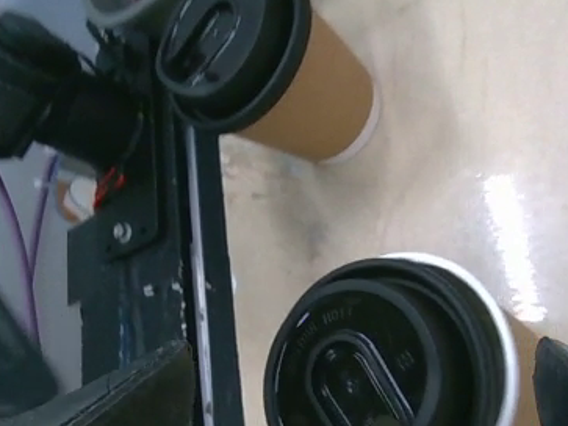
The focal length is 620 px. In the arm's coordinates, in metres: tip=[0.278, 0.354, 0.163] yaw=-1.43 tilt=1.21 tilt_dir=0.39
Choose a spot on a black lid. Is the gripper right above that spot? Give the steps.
Black lid: pixel (232, 50)
Going straight down, the gripper lands at: (434, 369)
Offset right in the picture ≈ -0.100 m
Offset up in the picture ≈ 0.150 m
Picture right, in the arm's axes = (cos(yaw), sin(yaw)) = (cos(-1.43), sin(-1.43)) = (0.140, -0.990)
Picture up, in the arm's axes = (-sin(yaw), cos(yaw)) = (0.990, 0.140)
Move = offset right × picture right + offset up × picture up = -0.100 × (0.140, -0.990) + 0.150 × (0.990, 0.140) = (0.134, 0.120) m
Target = tip + move = (0.278, 0.354) + (0.134, 0.120) = (0.412, 0.474) m
Length of the move = √(0.134² + 0.120²) = 0.180 m
Lined up (within 0.02 m)? 0.180 ≥ 0.02, so no
